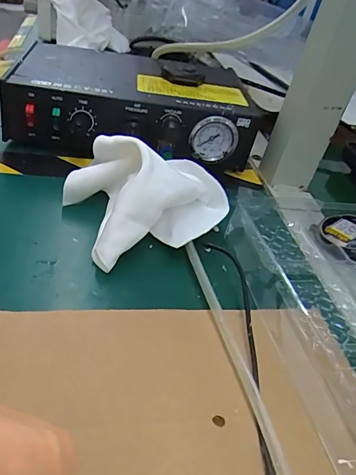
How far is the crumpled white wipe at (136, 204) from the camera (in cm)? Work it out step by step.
Edge pixels: (91, 256), (222, 186)
Real size ≈ 11.3 cm
Size in pixels = √((222 - 91)² + (256 - 186)²) = 149 px
Focal length ≈ 400 px
Distance = focal length · real size / size in pixels = 400 · 11.3 / 149 = 30.3 cm
